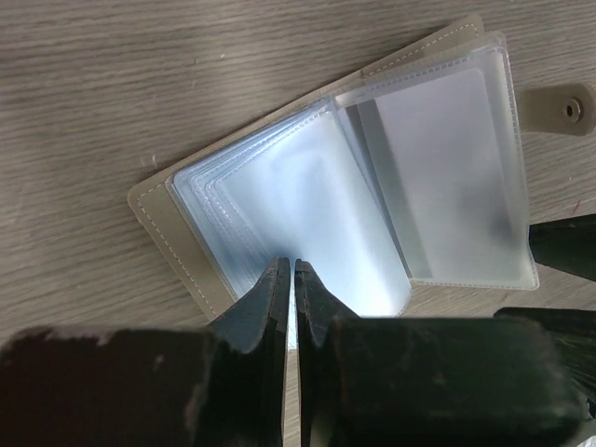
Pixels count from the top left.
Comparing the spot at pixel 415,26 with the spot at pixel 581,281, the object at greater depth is the spot at pixel 581,281.
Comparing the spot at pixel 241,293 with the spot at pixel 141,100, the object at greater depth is the spot at pixel 241,293.
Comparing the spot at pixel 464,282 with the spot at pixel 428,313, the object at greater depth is the spot at pixel 428,313.
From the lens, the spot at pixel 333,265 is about 158 millimetres away.
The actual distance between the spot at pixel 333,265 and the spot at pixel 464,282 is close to 59 millimetres.
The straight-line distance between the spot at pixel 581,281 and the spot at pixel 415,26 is 213 millimetres.
